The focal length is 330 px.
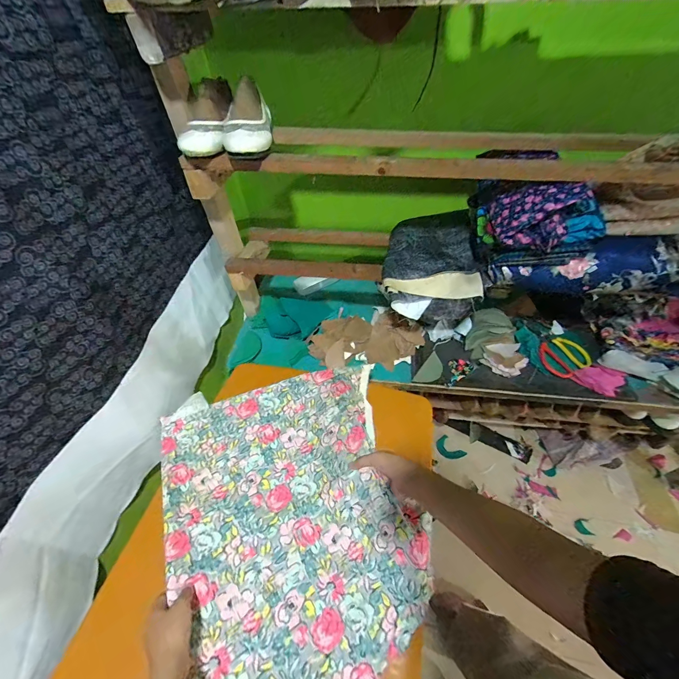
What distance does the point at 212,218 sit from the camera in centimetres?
77.0

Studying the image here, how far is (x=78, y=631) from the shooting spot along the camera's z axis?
1.797 feet

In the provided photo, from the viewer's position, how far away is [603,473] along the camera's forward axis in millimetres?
1190

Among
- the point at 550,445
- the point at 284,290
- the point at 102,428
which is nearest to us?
the point at 102,428

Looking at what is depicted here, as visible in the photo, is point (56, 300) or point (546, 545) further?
point (56, 300)

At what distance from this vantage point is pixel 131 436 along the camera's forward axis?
0.629 metres

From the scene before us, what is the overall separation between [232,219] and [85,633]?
2.766ft

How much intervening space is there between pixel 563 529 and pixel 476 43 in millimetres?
1432

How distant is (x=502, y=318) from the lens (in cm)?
89.4

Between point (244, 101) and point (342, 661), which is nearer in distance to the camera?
point (342, 661)

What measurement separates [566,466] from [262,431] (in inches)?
46.24

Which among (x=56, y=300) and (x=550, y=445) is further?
(x=550, y=445)

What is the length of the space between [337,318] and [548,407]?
0.667m

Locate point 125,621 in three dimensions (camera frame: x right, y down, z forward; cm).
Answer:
(-39.3, 51.7, 60.5)

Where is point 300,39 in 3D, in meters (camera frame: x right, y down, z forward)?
(-0.088, -0.674, 0.739)

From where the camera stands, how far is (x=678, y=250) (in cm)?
60.5

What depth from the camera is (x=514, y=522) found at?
1.222 ft

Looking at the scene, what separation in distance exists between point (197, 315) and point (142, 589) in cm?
58.0

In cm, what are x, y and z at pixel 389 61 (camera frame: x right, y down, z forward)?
(10.7, -59.6, 70.7)

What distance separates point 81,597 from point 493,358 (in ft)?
3.157

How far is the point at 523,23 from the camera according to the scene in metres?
0.684

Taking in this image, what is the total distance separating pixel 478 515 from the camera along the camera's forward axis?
1.333 ft

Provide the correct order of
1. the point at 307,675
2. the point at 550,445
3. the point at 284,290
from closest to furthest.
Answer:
the point at 307,675
the point at 284,290
the point at 550,445
